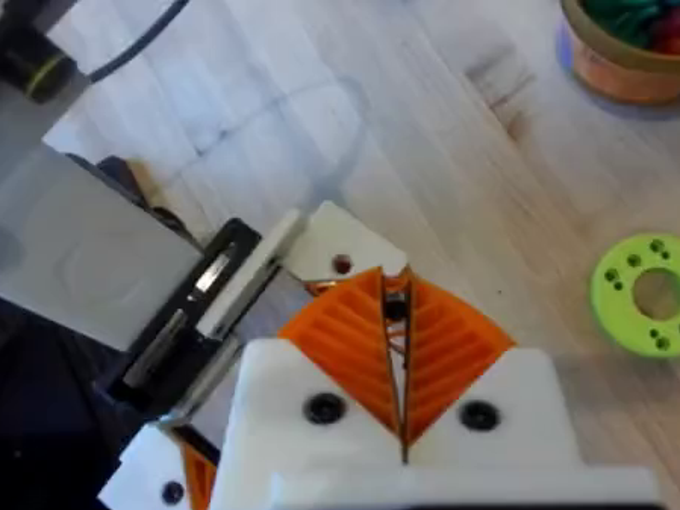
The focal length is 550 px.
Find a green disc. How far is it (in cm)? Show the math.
Pixel: (670, 338)
Edge pixels: (658, 233), (658, 356)
Size in the image = 356 - 233 = 123 px
True size ≈ 8.7 cm
Depth = focal length * true size / size in the image = 550 * 8.7 / 123 = 38.9 cm
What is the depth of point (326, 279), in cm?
26.3
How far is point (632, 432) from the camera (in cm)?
39.7
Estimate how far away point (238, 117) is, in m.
0.475
